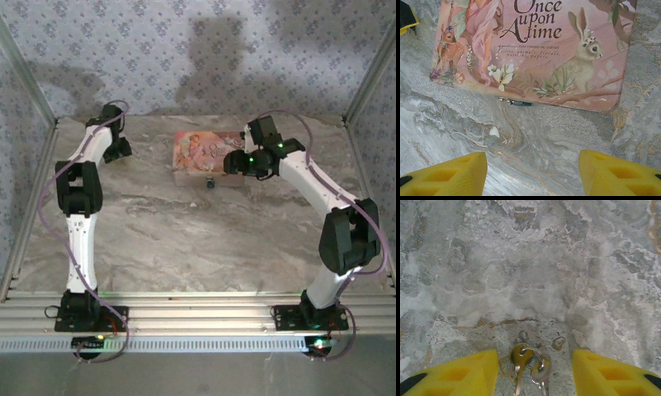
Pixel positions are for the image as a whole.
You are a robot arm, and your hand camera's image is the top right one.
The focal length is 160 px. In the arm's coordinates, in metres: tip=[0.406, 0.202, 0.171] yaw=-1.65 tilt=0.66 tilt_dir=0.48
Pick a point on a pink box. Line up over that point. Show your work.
Pink box: pixel (534, 53)
Spot straight below the gripper: (571, 131)
Offset right in the image ≈ -0.021 m
Offset up in the image ≈ 0.091 m
Image right, in the arm's axes = (cos(yaw), sin(yaw)) = (cos(-1.65), sin(-1.65)) = (-0.079, -0.997)
Image up, in the arm's axes = (-sin(yaw), cos(yaw)) = (0.997, -0.079)
Move = offset right × image right + offset up × image up = -0.021 × (-0.079, -0.997) + 0.091 × (0.997, -0.079) = (0.092, 0.014) m
New position = tip + move = (0.406, 0.202) + (0.092, 0.014) = (0.498, 0.216) m
Length of the move = √(0.092² + 0.014²) = 0.093 m
Lined up before moving (within 0.02 m)? 0.093 ≥ 0.02, so no
